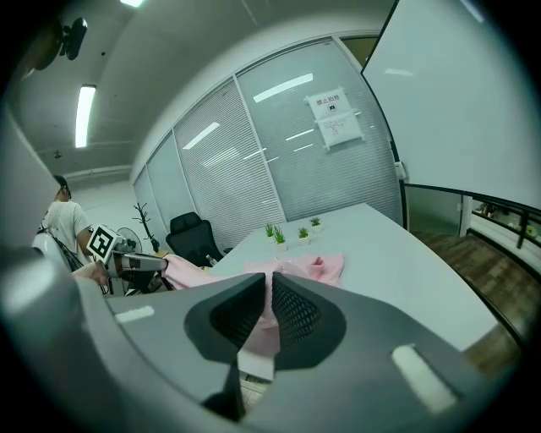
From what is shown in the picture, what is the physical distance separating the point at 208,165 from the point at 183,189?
1.965 feet

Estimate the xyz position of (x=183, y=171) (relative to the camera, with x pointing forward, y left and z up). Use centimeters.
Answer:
(145.2, 113.8, 53.7)

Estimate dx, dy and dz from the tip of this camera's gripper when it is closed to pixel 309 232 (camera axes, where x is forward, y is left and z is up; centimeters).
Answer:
(63.5, -24.2, -7.2)

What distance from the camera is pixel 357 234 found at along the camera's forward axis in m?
0.519

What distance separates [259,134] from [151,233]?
311.6 cm

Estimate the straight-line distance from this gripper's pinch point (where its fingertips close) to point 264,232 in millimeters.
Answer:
970

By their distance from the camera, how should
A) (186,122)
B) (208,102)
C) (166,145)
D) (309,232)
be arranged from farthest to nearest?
(166,145) > (186,122) > (208,102) > (309,232)

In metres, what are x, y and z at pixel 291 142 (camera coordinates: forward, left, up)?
(0.999, -0.175, 0.590)

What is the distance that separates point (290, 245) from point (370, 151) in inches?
38.34

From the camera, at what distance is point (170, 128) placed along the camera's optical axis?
1.353 m

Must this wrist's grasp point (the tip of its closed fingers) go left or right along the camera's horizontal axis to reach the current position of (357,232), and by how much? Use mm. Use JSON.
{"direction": "right", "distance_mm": 416}

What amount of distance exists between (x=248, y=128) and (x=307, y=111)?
55.3cm

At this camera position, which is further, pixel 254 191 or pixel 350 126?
pixel 254 191

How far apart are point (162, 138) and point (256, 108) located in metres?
1.597

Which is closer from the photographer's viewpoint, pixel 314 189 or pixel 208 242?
pixel 314 189

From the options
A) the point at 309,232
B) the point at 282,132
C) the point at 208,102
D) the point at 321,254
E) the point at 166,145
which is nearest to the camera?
the point at 321,254

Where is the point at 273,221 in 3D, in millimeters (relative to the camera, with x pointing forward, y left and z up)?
(1237, -28, -88)

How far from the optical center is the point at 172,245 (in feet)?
3.733

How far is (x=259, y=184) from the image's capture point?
1185 millimetres

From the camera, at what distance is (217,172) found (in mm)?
1291

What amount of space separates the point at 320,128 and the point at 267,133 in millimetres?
458

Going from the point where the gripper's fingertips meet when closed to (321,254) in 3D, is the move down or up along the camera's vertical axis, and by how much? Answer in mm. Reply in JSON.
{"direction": "down", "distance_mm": 122}

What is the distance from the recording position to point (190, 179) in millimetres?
1454

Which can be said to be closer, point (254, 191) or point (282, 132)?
point (282, 132)

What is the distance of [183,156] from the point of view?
4.612 ft

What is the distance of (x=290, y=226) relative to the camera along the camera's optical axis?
0.989 meters

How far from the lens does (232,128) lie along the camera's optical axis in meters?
1.111
